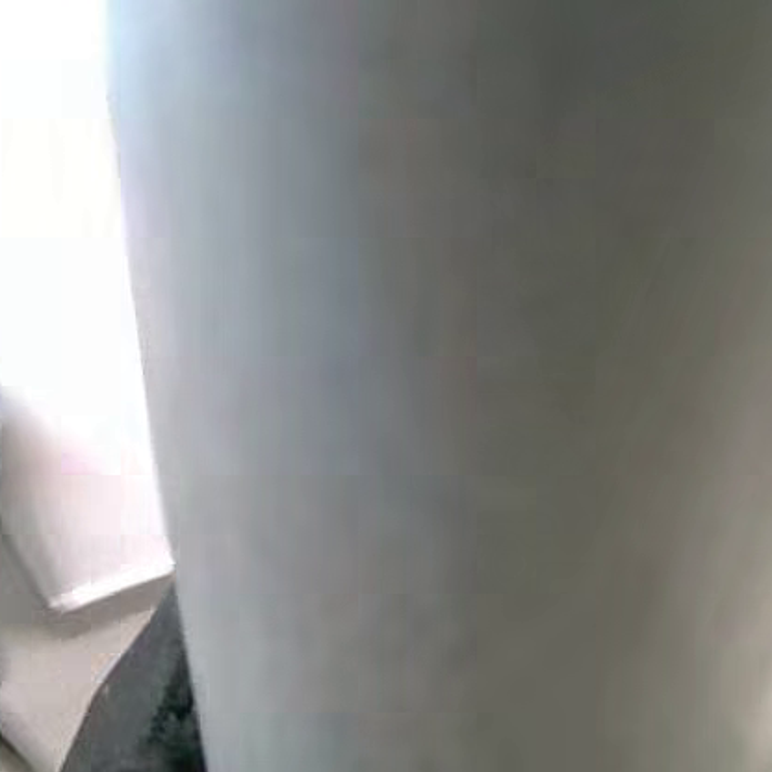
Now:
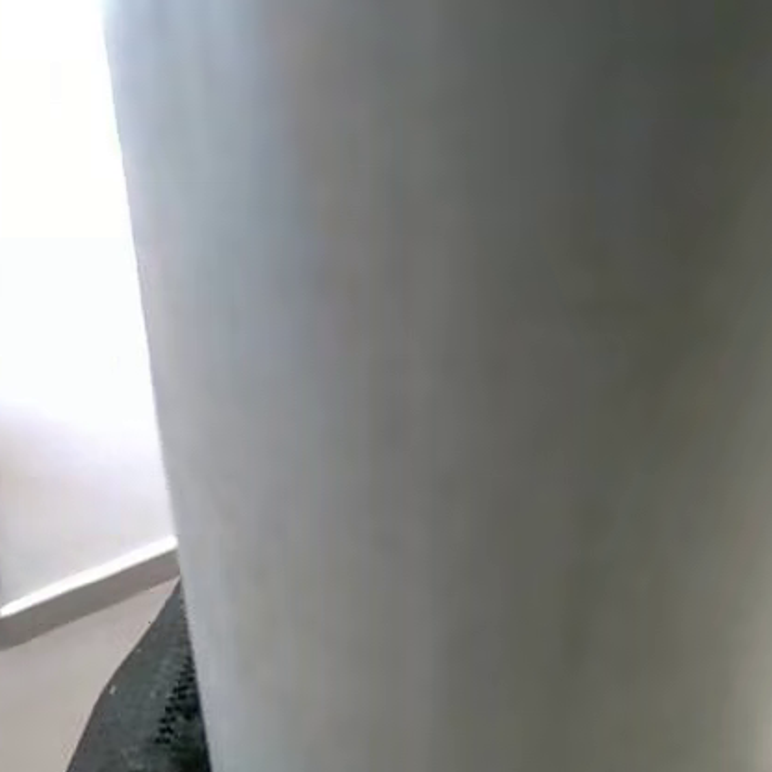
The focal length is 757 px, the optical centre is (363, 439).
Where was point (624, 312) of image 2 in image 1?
out of view
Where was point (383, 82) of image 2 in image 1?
out of view
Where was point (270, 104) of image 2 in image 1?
out of view
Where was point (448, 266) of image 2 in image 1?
out of view
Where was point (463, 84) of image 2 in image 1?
out of view
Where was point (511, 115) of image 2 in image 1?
out of view
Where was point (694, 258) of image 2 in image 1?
out of view
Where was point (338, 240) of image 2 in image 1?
out of view
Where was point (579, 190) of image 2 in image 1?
out of view
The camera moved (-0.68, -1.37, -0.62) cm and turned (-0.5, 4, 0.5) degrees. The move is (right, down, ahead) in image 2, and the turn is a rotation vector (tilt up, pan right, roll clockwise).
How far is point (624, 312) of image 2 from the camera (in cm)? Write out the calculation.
Match in image 1: out of view, so can't triangulate
Estimated depth ≈ 4.2 cm
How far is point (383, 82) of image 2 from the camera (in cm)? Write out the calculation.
Match in image 1: out of view, so can't triangulate
Estimated depth ≈ 4.0 cm
